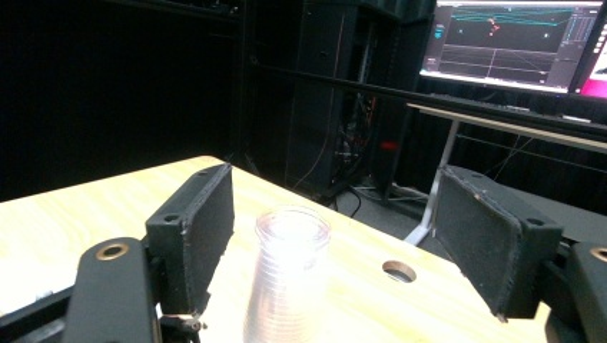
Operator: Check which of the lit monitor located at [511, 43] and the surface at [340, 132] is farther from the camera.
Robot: the surface at [340, 132]
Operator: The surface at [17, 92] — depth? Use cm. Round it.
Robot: approx. 93 cm
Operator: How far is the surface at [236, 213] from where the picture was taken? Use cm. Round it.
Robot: approx. 56 cm
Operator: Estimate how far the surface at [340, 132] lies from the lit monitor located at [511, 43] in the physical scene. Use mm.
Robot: approx. 922 mm
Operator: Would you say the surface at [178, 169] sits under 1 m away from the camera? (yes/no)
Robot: yes
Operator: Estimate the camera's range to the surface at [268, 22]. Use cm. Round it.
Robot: approx. 170 cm
